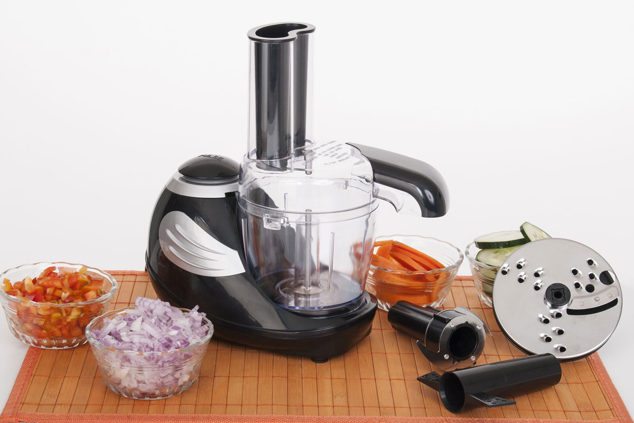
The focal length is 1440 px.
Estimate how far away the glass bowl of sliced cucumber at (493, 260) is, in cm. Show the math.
Edge pixels: (539, 227), (479, 297)
True size ≈ 12.1 cm
Size in pixels = √((539 − 479)² + (297 − 227)²) = 92 px
Distance from the camera = focal length × true size / size in pixels = 1440 × 12.1 / 92 = 189.4 cm
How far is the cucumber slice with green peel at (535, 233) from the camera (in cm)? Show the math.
Edge pixels: (523, 222), (549, 238)
True size ≈ 4.0 cm
Size in pixels = √((549 − 523)² + (238 − 222)²) = 31 px
Distance from the camera = focal length × true size / size in pixels = 1440 × 4.0 / 31 = 185.8 cm
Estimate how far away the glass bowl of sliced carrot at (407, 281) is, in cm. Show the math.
Edge pixels: (368, 273), (457, 273)
True size ≈ 11.6 cm
Size in pixels = 457 − 368 = 89 px
Distance from the camera = focal length × true size / size in pixels = 1440 × 11.6 / 89 = 187.7 cm
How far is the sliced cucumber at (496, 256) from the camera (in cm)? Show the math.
Edge pixels: (478, 251), (520, 247)
True size ≈ 5.5 cm
Size in pixels = √((520 − 478)² + (251 − 247)²) = 42 px
Distance from the camera = focal length × true size / size in pixels = 1440 × 5.5 / 42 = 188.6 cm
